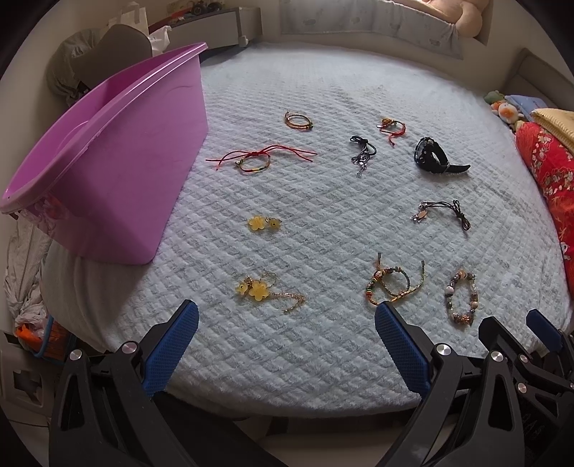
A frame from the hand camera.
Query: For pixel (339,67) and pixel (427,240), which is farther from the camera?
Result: Pixel (339,67).
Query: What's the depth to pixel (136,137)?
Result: ~16.4 cm.
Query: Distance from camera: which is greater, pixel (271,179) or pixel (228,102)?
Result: Pixel (228,102).
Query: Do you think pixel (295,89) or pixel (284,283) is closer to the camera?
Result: Pixel (284,283).
